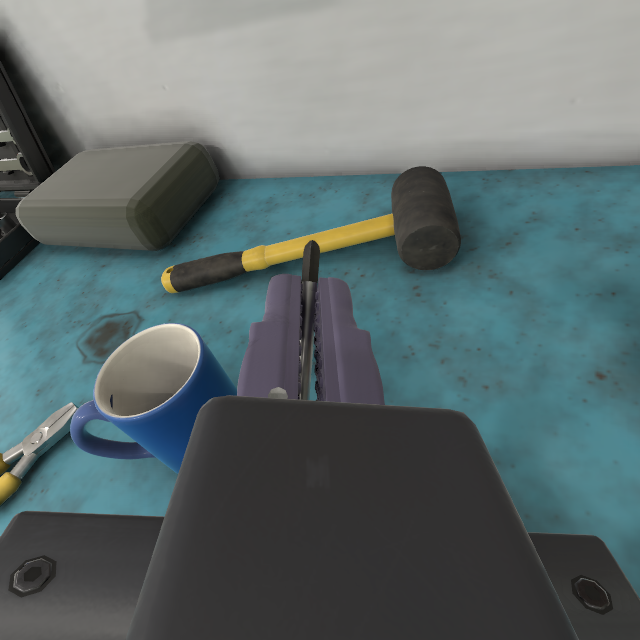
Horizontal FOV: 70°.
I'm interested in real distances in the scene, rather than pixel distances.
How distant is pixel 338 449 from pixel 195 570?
0.017 metres

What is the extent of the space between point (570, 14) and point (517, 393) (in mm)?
321

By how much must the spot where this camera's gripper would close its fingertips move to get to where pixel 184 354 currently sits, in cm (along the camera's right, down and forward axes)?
(-10.0, 3.5, 18.1)

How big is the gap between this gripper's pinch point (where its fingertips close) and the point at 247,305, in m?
0.305

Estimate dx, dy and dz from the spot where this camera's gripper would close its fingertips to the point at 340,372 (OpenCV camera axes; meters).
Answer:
(0.009, 0.022, -0.057)

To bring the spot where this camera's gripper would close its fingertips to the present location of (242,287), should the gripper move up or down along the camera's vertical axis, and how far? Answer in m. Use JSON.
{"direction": "up", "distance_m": 0.026}

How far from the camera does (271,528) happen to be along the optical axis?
3.6 centimetres

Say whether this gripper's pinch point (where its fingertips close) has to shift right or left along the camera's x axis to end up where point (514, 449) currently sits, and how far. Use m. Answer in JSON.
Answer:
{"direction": "right", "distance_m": 0.131}

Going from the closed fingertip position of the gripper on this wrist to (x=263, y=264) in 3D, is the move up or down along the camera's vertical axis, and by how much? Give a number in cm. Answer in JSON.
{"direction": "up", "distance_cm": 4.9}

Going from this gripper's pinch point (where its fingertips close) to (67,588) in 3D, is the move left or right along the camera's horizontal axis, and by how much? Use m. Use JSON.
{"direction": "left", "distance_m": 0.024}

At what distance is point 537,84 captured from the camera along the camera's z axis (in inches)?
16.87

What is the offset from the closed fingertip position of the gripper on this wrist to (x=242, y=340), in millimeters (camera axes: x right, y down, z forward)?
(-70, 28, 265)

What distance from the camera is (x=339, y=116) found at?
1.738 ft

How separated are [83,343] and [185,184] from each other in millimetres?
232

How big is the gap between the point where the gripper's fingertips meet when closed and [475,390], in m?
0.211

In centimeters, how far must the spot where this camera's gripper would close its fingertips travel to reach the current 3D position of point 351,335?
4.5

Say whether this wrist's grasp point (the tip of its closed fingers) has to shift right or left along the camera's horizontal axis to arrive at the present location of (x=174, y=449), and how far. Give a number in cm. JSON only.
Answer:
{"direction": "left", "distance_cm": 9.4}

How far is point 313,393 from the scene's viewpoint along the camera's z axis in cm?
37.0

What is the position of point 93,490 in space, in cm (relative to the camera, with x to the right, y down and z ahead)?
(-18.3, 13.8, 36.6)

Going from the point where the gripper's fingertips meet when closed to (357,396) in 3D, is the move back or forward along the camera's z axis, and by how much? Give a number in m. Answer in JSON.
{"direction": "back", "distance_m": 0.065}
